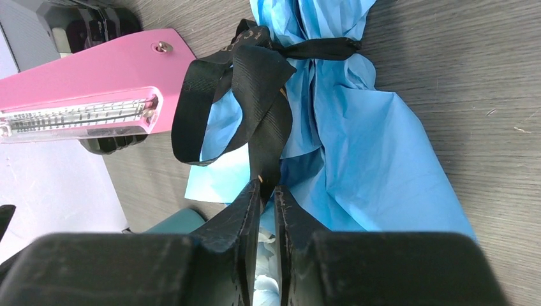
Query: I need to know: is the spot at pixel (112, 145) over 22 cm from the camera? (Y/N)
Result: Y
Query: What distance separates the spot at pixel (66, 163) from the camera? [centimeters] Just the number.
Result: 73.0
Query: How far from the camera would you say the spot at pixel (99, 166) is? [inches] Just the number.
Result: 31.1
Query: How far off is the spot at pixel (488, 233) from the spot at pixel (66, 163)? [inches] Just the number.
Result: 34.9
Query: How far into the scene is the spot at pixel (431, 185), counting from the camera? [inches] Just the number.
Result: 5.4
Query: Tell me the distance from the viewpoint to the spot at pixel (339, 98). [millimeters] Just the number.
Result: 174
